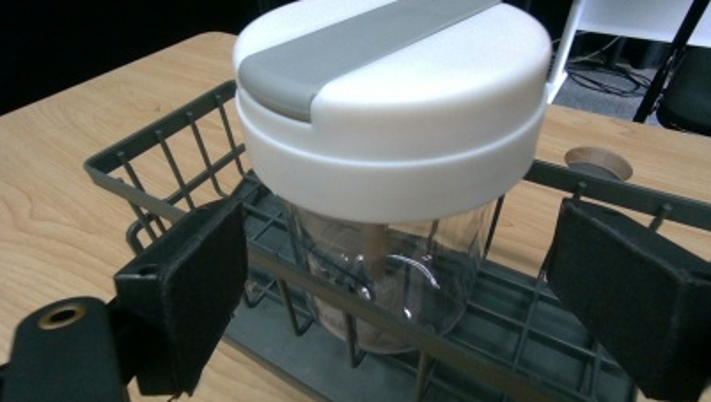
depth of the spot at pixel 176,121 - 19 cm.
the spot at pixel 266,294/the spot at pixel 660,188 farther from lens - The spot at pixel 660,188.
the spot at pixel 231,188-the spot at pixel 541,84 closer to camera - The spot at pixel 541,84.
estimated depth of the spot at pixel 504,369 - 9 cm.
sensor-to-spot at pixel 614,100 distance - 147 cm.
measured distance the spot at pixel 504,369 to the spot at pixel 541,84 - 7 cm.
